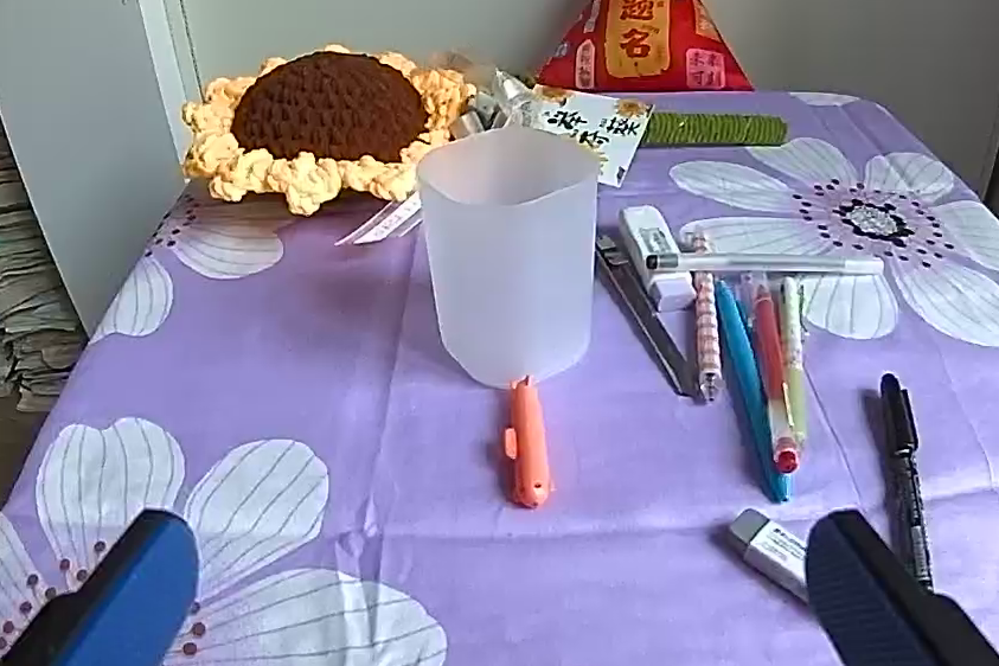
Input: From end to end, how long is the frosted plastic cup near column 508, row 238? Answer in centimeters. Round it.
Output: approximately 11 cm
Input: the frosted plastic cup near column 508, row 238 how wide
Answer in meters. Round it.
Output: approximately 0.07 m
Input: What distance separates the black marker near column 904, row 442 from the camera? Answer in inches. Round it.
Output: approximately 11 in
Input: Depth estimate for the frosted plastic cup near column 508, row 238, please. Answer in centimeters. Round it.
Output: approximately 28 cm
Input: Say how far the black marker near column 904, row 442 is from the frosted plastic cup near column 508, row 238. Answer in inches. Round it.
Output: approximately 7 in
